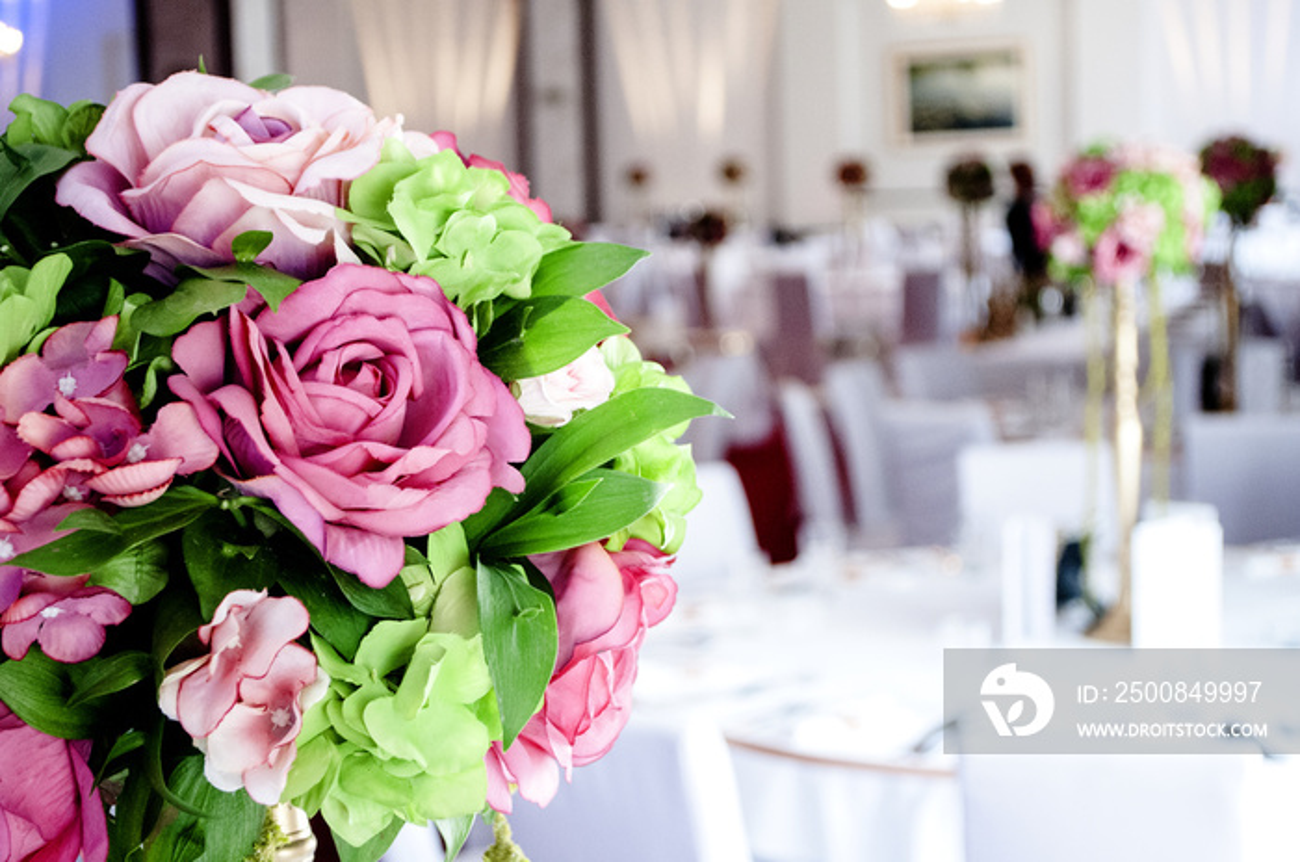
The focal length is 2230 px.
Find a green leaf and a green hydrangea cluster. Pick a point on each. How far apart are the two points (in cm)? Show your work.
Green leaf: at (591, 448), depth ≈ 73.3 cm
Green hydrangea cluster: at (403, 710), depth ≈ 68.0 cm
Offset across the image ≈ 9.7 cm
Depth offset = 73.3 - 68.0 = 5.3 cm
Distance = sqrt(offset across the image^2 + depth offset^2) = sqrt(9.7^2 + 5.3^2) = 11.1 cm
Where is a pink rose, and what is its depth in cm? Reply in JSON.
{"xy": [357, 411], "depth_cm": 67.1}
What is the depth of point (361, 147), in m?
0.717
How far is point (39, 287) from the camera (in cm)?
69.0
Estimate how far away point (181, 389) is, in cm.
67.4
